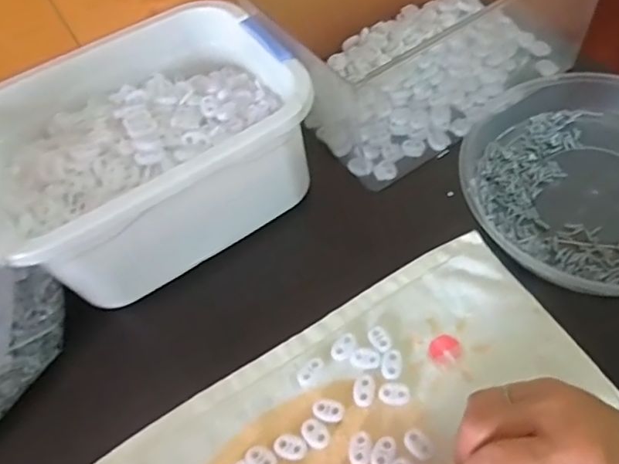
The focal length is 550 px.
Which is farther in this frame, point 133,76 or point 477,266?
point 133,76

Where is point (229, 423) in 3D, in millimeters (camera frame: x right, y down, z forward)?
(-53, 135, 402)

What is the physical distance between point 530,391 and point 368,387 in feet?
0.43

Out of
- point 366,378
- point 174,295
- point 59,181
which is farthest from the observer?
point 174,295

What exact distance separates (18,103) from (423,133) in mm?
344

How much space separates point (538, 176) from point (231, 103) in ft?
0.91

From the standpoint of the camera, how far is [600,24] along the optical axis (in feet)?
3.90

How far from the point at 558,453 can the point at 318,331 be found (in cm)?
21.6

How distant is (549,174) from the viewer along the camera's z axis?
47.0cm

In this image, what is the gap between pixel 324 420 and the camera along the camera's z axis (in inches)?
15.10

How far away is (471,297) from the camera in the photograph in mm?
416

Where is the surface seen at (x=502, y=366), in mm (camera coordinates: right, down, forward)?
(139, 97, 379)

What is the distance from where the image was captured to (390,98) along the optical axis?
21.53 inches

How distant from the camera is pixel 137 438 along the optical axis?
16.10 inches

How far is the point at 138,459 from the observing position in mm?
400

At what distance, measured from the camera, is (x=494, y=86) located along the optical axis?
0.54m

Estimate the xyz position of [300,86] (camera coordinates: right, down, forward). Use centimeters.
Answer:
(-0.5, -11.2, 42.4)

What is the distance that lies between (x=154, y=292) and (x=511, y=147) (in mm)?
341

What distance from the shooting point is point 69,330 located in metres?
0.48

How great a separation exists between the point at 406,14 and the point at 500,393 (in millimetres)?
451

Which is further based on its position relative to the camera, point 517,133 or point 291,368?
point 517,133

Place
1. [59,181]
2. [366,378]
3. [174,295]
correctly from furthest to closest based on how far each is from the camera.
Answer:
[174,295] > [59,181] > [366,378]

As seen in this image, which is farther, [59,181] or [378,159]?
[378,159]
